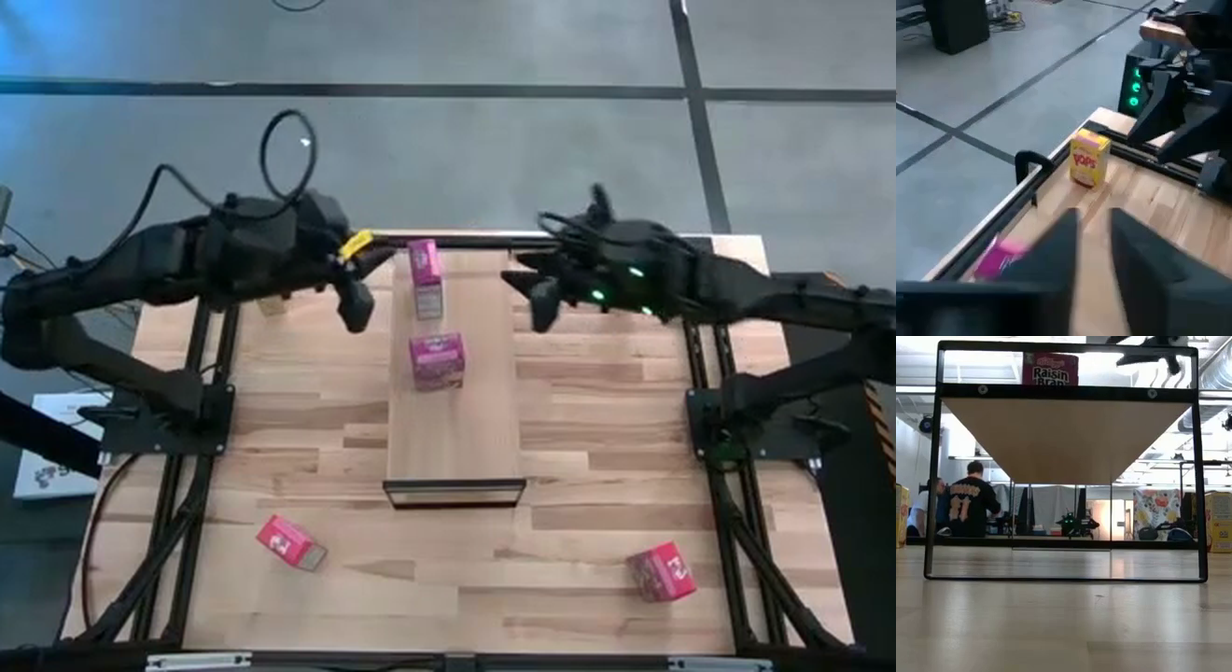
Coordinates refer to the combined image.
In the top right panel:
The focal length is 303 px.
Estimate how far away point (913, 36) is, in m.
3.683
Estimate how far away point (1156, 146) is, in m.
0.780
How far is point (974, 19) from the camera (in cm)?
336.7
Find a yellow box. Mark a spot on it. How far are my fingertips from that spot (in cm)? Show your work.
Where the fingertips would meet: pixel (1097, 223), depth: about 11.0 cm
Yellow box: pixel (1089, 159), depth: about 63.7 cm
Forward = object depth - fingertip depth = 63.7 - 11.0 = 52.7 cm
Right of the fingertips: about 3.2 cm
Down from the fingertips: about -4.3 cm
Total distance = sqrt(forward^2 + right^2 + down^2) = sqrt(52.7^2 + 3.2^2 + (-4.3)^2) = 53.0 cm
